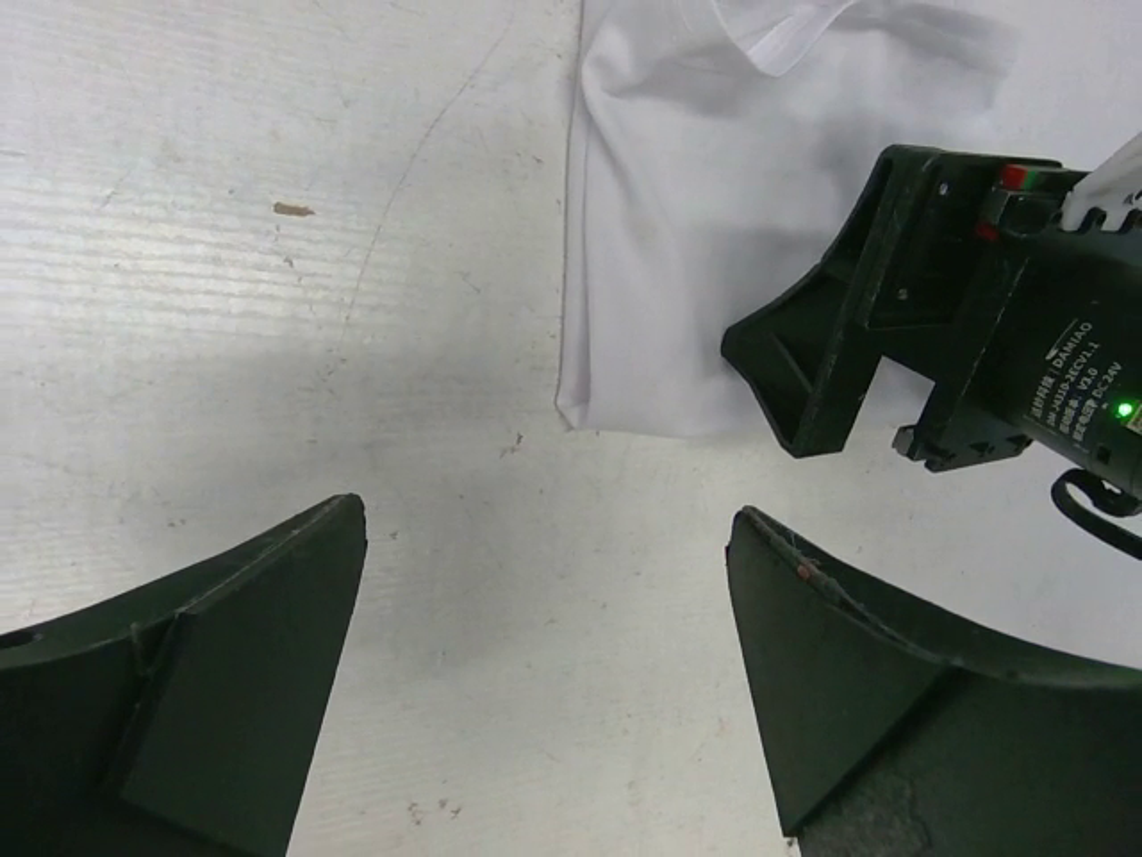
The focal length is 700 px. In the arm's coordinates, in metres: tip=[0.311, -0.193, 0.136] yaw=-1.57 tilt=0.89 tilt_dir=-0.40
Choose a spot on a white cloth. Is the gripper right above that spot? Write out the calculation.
White cloth: at (736, 120)
Going straight down, the gripper lands at: (416, 455)
Error right in the image: about 0.136 m
Error up in the image: about 0.138 m
Image right, in the arm's axes = (cos(yaw), sin(yaw)) = (cos(-1.57), sin(-1.57)) = (0.001, -1.000)
Image up, in the arm's axes = (-sin(yaw), cos(yaw)) = (1.000, 0.001)
Move = error right * image right + error up * image up = 0.136 * (0.001, -1.000) + 0.138 * (1.000, 0.001) = (0.138, -0.136) m
New position = tip + move = (0.311, -0.193) + (0.138, -0.136) = (0.449, -0.329) m
Length of the move = sqrt(0.138^2 + (-0.136)^2) = 0.194 m
Lined up (within 0.02 m)? 0.194 >= 0.02, so no
